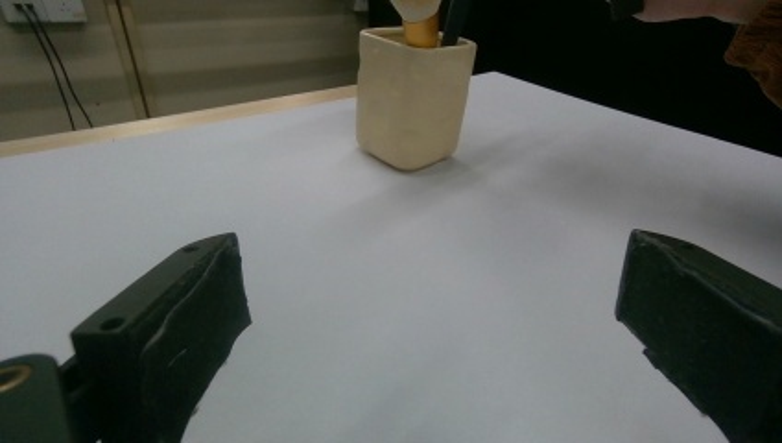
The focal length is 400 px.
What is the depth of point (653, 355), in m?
0.082
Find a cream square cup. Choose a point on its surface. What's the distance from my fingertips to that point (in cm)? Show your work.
Where the fingertips would meet: at (425, 248), depth ≈ 11.4 cm
Cream square cup: at (414, 78), depth ≈ 31.4 cm
Forward = object depth − fingertip depth = 31.4 − 11.4 = 20.0 cm
Right of the fingertips ≈ 0.8 cm
Down from the fingertips ≈ -12.0 cm
Total distance = √(forward² + right² + down²) = √(20.0² + 0.8² + (-12.0)²) = 23.3 cm
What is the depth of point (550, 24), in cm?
89.4
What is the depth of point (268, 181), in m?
0.333
